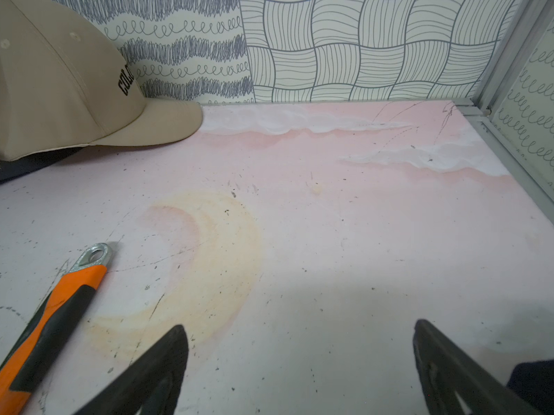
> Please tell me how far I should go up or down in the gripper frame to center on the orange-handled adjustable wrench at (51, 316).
down by 0.051 m
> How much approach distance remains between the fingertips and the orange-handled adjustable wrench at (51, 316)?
about 0.048 m
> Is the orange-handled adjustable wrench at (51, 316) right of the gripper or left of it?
left
